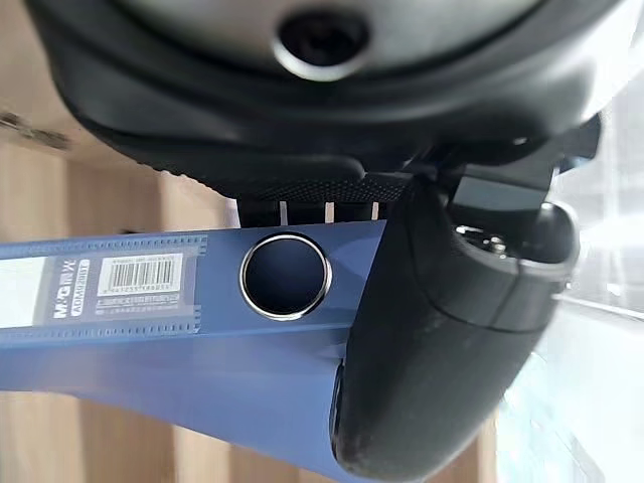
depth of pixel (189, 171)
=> 71 millimetres
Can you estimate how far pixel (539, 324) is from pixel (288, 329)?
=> 71 millimetres
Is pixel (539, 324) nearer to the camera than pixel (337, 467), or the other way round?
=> Pixel (539, 324)
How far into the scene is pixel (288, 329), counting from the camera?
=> 102 millimetres
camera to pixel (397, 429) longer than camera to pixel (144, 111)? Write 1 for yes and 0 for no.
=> 1
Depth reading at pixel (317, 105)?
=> 53 millimetres
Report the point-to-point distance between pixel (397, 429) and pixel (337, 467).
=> 108 millimetres
